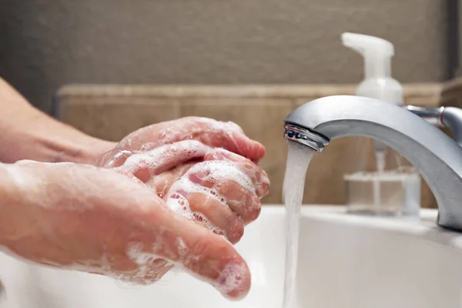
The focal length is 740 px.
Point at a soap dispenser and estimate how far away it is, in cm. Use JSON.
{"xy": [383, 180], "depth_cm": 71.4}
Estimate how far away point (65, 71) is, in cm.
94.1
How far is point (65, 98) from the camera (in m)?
0.904
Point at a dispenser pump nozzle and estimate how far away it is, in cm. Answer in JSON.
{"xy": [371, 53], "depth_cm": 72.1}
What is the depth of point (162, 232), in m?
0.476
